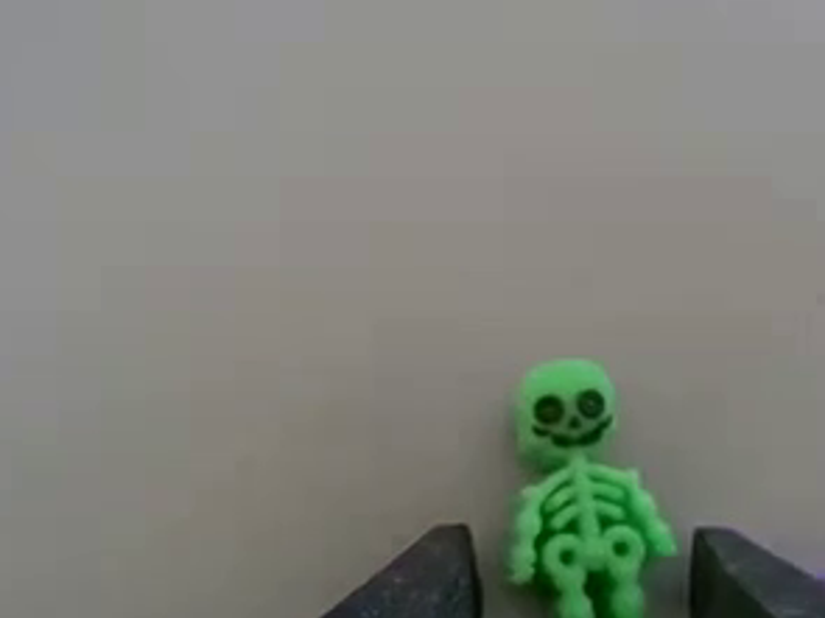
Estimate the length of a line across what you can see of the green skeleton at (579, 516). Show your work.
Real size ≈ 1.7 cm
Edges: (513, 512), (667, 523)
Size in pixels = sqrt((667 - 513)^2 + (523 - 512)^2) = 154 px
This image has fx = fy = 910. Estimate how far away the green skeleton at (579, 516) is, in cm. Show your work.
Distance from the camera = focal length * real size / size in pixels = 910 * 1.7 / 154 = 10.0 cm
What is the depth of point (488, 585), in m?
0.105
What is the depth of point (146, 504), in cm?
10.4
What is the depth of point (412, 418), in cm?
10.7
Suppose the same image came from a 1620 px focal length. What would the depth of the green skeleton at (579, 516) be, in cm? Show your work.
Distance from the camera = focal length * real size / size in pixels = 1620 * 1.7 / 154 = 17.9 cm
